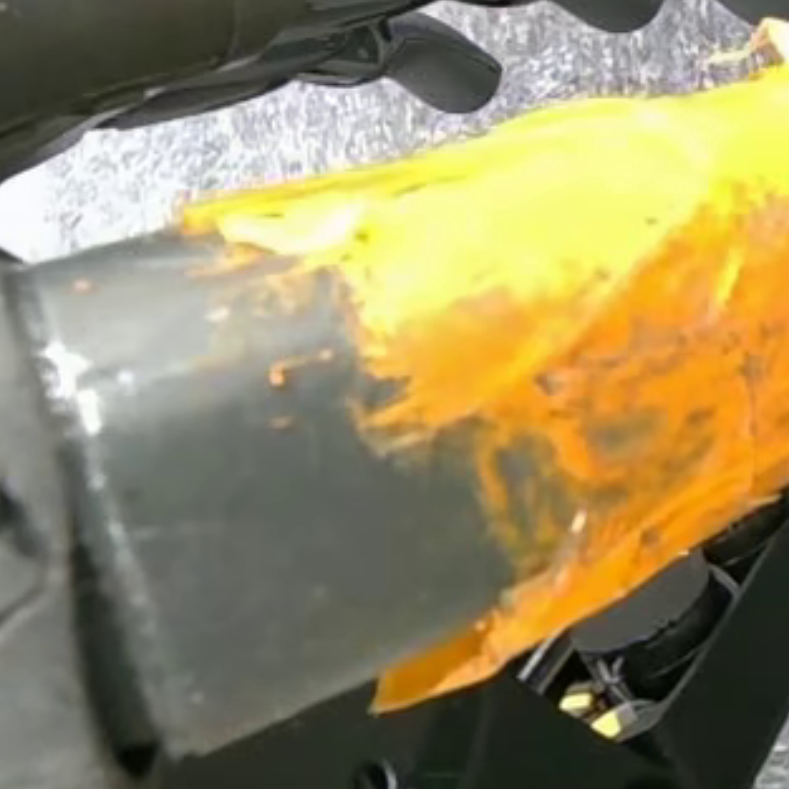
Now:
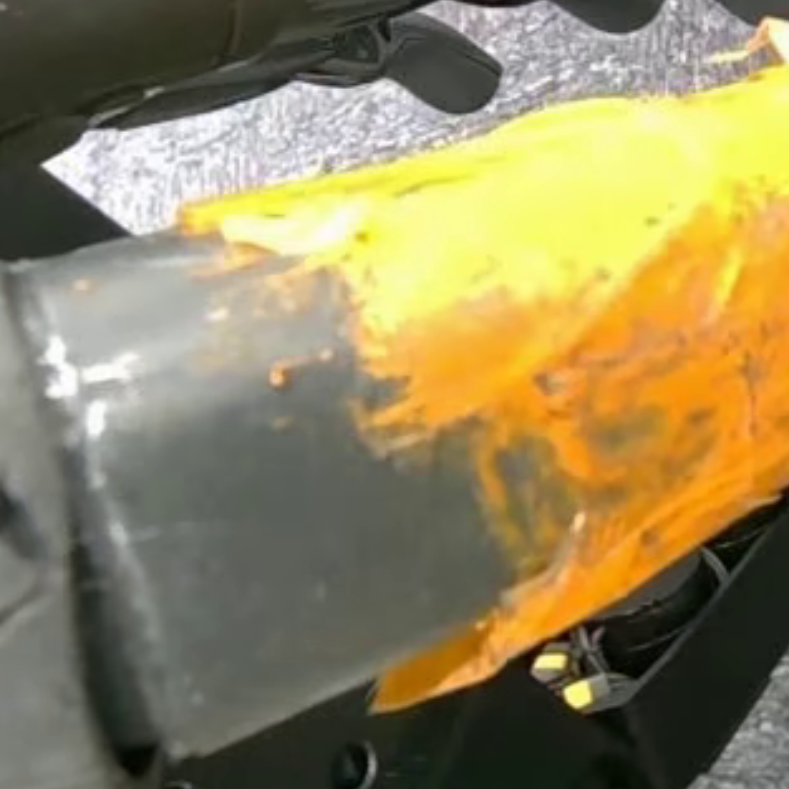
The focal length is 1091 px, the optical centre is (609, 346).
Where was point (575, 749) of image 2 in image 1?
[609, 774]
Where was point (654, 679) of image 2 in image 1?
[679, 697]
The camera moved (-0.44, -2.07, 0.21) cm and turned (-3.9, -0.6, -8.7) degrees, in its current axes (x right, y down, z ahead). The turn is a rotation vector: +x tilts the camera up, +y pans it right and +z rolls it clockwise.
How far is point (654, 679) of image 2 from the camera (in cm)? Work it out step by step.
Same point in image 1: (679, 697)
Lens distortion: small
Without the rotation = (679, 697) rotated by (3.9, 0.6, 8.7) degrees = (642, 624)
Parallax in y = 624 − 679 = -55 px
Pixels from centre = 624 − 346 = 278 px
Depth = (focal length × move down − pixels from centre × move ahead) / parallax = (1091 × (-2.07) − 278 × 0.21) / (-55) = (-2258.37 − 58.38) / (-55) = -2316.75 / (-55) = 42.1 cm
